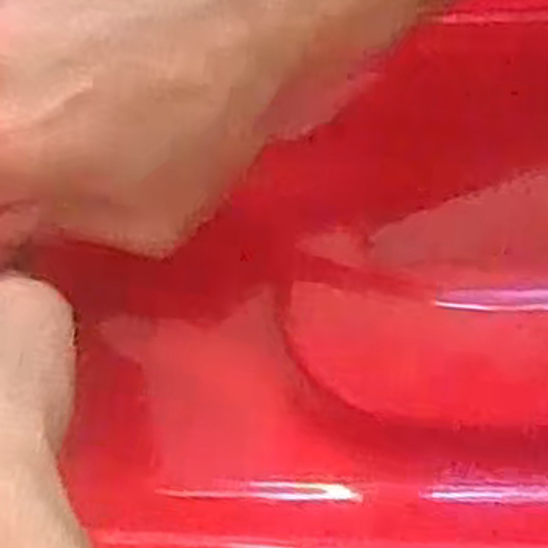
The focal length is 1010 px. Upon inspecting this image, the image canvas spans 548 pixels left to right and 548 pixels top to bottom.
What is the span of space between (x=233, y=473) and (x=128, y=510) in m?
0.034

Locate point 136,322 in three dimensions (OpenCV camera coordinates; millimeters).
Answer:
(-46, 16, 342)

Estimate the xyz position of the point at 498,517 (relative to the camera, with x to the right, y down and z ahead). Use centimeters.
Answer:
(6.9, 7.5, 31.2)

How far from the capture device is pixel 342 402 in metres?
0.329

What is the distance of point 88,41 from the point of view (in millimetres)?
258

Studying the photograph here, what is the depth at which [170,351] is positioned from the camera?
1.114 ft

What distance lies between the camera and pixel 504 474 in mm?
318

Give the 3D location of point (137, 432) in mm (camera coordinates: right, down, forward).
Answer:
(-44, 51, 333)

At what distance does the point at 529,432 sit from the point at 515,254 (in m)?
0.061

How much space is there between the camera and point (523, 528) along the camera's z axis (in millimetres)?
311

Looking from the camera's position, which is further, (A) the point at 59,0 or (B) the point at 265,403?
(B) the point at 265,403

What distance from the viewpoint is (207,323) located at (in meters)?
0.340

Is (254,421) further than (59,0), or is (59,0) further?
(254,421)

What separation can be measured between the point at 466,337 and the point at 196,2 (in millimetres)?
145

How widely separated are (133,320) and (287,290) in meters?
0.052

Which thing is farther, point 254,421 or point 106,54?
point 254,421

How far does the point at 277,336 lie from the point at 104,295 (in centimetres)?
6.0

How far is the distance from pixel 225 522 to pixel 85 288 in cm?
9.1

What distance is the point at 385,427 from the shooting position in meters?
0.326

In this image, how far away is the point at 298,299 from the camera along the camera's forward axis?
339 mm

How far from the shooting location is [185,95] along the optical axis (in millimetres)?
260
